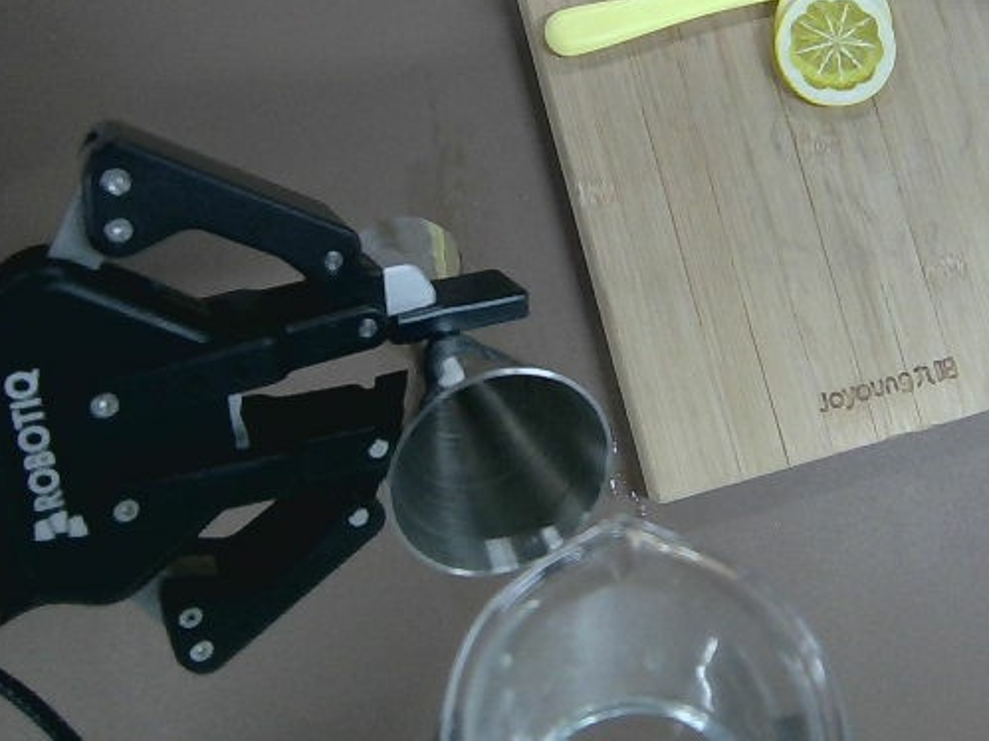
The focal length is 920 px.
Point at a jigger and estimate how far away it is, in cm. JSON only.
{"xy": [500, 462], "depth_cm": 20.7}
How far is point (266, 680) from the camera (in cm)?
39.4
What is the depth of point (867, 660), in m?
0.425
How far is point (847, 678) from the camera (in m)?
0.423
